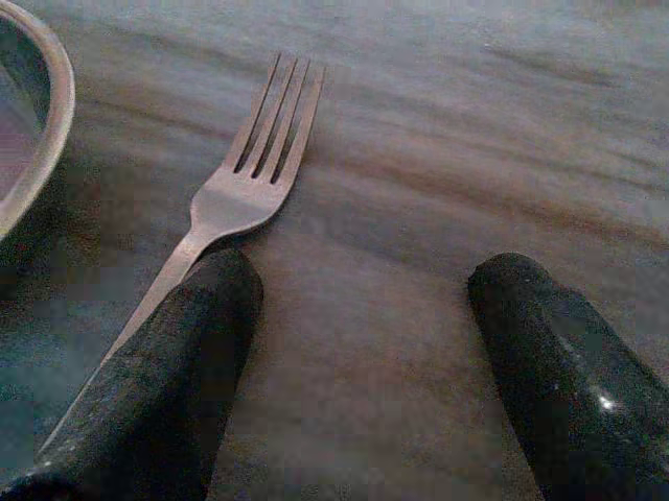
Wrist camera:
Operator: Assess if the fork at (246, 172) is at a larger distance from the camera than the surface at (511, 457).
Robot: yep
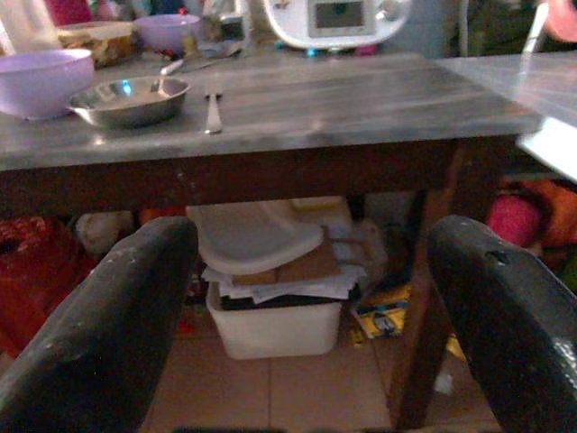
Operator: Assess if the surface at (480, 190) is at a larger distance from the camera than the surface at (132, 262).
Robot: yep
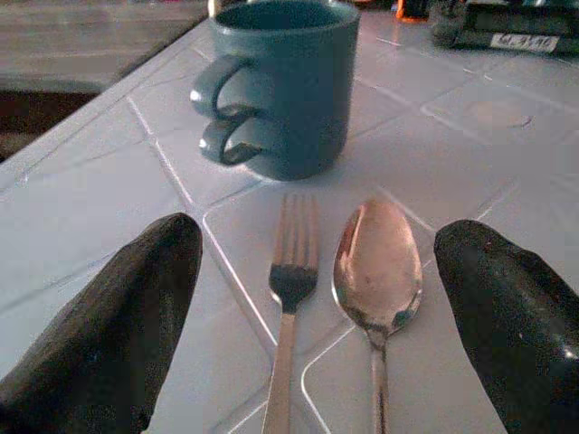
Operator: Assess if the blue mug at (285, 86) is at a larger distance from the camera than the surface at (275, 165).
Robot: nope
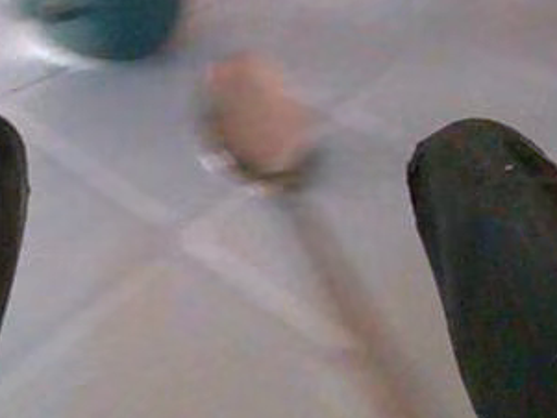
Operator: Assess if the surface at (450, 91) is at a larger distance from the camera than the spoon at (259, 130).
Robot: yep
